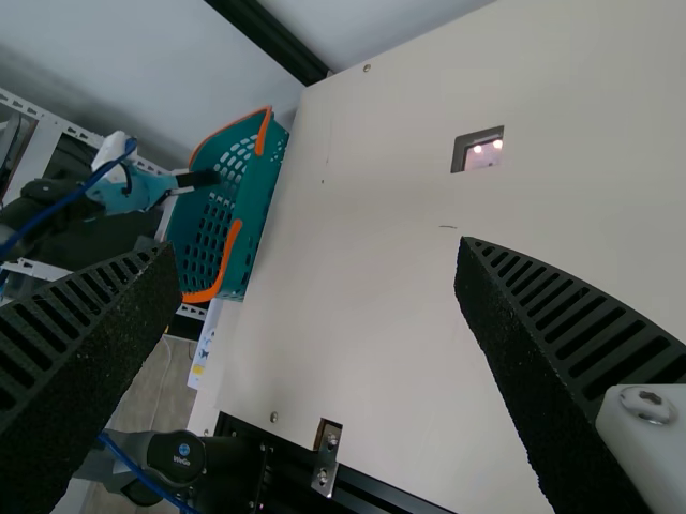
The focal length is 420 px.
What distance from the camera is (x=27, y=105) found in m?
1.03

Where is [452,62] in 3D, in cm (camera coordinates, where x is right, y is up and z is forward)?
(14.8, 26.3, 56.6)

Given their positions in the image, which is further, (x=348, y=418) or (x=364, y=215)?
(x=364, y=215)

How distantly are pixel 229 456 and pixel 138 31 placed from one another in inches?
32.11

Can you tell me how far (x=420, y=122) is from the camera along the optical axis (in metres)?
0.57

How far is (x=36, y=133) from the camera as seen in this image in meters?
1.05

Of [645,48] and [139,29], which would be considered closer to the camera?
[645,48]

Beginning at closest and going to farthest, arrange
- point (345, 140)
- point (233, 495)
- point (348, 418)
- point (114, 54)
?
point (348, 418) < point (233, 495) < point (345, 140) < point (114, 54)

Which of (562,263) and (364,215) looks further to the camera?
(364,215)

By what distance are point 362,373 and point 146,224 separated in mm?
1015

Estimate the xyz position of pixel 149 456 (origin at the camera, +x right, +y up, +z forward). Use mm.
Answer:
(-212, -218, 453)

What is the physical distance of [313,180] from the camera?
2.277 feet

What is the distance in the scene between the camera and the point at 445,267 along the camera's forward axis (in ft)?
1.54

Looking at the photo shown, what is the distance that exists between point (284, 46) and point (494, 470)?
0.70 metres

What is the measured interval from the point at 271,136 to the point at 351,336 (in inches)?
16.61

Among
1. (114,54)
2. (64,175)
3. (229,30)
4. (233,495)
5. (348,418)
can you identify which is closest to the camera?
(348,418)

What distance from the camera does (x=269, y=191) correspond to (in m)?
0.76

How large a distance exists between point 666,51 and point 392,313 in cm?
36.9

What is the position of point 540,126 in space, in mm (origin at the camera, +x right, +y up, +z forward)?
(211, 139, 447)

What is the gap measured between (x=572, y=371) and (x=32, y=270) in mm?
1266

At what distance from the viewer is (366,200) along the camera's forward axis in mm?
593

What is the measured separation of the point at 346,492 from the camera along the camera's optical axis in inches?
18.43

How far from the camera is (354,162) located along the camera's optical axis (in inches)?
25.13
